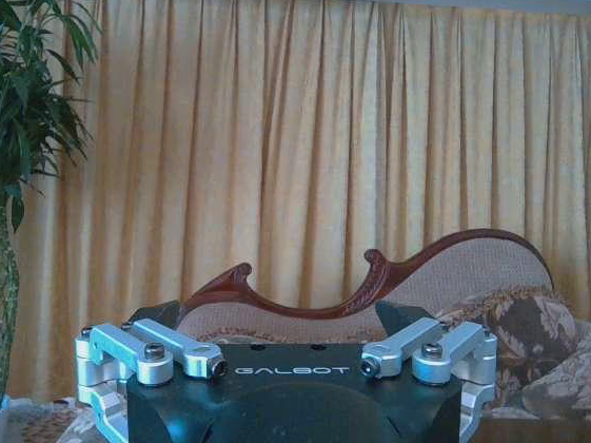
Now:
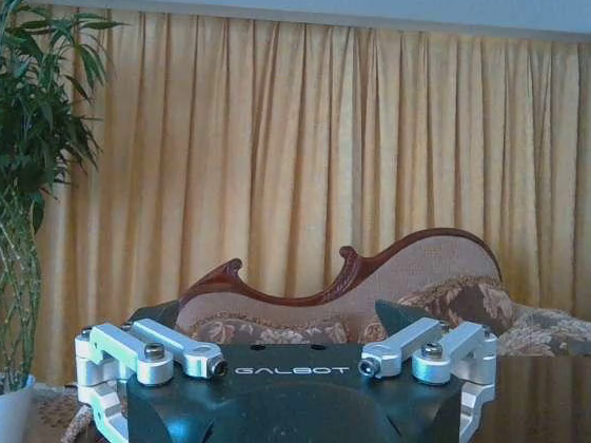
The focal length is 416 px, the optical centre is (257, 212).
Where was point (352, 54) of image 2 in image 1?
[376, 32]
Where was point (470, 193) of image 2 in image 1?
[509, 190]
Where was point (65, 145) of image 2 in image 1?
[49, 130]
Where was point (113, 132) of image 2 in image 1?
[108, 119]
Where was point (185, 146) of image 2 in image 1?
[189, 135]
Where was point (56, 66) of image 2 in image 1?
[37, 40]
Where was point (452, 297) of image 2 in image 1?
[502, 312]
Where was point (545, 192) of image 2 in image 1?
out of view
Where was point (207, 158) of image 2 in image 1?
[212, 149]
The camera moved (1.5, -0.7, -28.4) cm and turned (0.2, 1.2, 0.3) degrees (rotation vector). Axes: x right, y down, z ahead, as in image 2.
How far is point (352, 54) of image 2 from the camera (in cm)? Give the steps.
Same point in image 1: (376, 32)
Lens distortion: small
With the camera's turn undone = (376, 32) rotated by (-0.2, -1.2, -0.3) degrees = (366, 34)
Disparity in y = 34 - 54 = -20 px
Pixels from centre = 34 - 212 = -178 px
Depth = (focal length × move down - pixels from centre × move ahead) / disparity = (416 × (-0.7) - (-178) × (-28.4)) / (-20) = (-291.2 - 5055.2) / (-20) = -5346.4 / (-20) = 267.3 cm
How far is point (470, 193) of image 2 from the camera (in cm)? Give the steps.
Same point in image 1: (509, 190)
Lens distortion: small
With the camera's turn undone = (509, 190) rotated by (-0.2, -1.2, -0.3) degrees = (497, 190)
Disparity in x = 497 - 470 = 27 px
Pixels from centre = 497 - 257 = 240 px
Depth = (focal length × move right - pixels from centre × move ahead) / disparity = (416 × 1.5 - 240 × (-28.4)) / 27 = (624 - (-6816)) / 27 = 7440 / 27 = 275.6 cm
